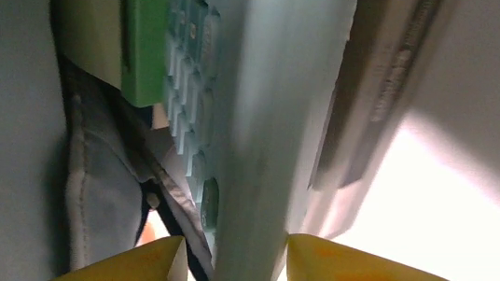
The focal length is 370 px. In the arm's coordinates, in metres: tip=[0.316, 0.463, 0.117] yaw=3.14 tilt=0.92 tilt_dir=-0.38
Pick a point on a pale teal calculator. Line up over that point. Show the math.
Pale teal calculator: at (197, 29)
Going straight down, the gripper lands at: (236, 251)
Gap right in the image ≈ -0.022 m
Gap up in the image ≈ 0.057 m
Image right, in the arm's axes = (cos(yaw), sin(yaw)) = (cos(3.14), sin(3.14)) = (-1.000, 0.002)
Image up, in the arm's axes = (-sin(yaw), cos(yaw)) = (-0.002, -1.000)
Move = gap right × image right + gap up × image up = -0.022 × (-1.000, 0.002) + 0.057 × (-0.002, -1.000) = (0.022, -0.057) m
Target = tip + move = (0.316, 0.463) + (0.022, -0.057) = (0.338, 0.406) m
Length of the move = √(0.022² + (-0.057)²) = 0.061 m
Lined up before moving (within 0.02 m)? 0.061 ≥ 0.02, so no
